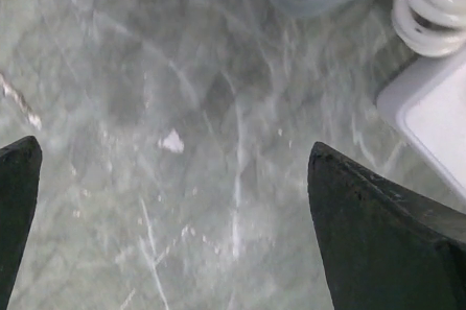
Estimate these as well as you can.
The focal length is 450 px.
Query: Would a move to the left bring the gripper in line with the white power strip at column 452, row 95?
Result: nope
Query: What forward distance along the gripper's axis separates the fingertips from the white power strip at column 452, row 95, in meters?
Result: 0.034 m
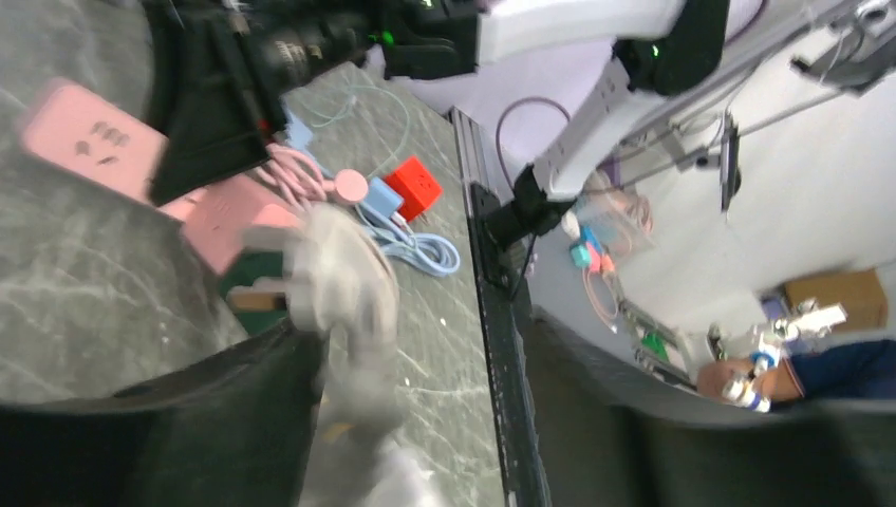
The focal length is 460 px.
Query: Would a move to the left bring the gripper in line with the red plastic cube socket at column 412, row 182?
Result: yep
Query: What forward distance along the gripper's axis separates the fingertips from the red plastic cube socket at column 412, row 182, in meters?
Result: 0.328 m
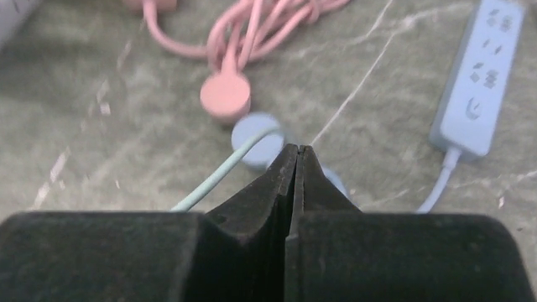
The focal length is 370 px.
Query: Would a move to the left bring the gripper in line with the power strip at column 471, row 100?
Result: nope
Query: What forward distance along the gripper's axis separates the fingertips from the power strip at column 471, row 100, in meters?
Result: 0.121 m
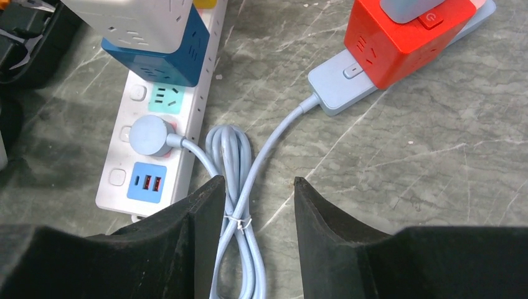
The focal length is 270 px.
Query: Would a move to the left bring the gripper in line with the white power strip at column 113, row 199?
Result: yep
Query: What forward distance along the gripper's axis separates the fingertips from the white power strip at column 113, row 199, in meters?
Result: 0.041 m
